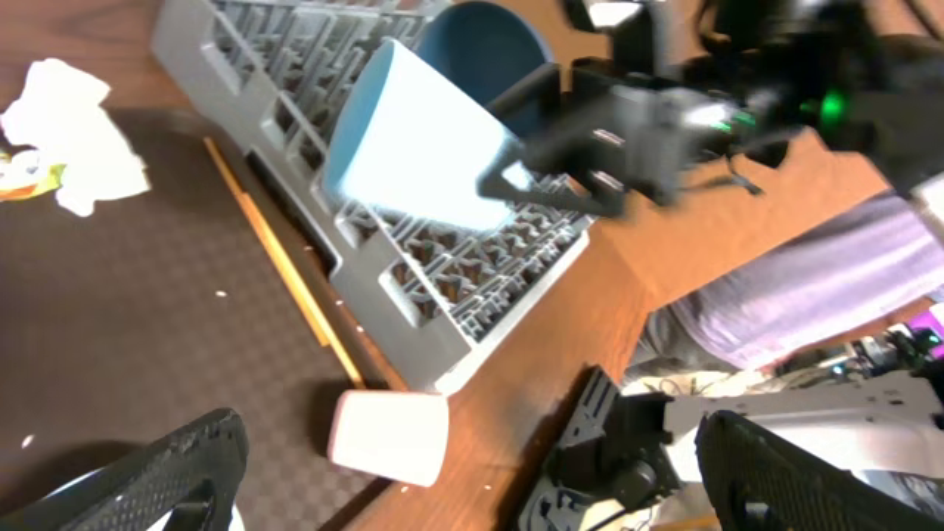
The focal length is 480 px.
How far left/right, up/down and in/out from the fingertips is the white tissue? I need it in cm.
32.6 cm left, 1.2 cm up, 30.8 cm forward.
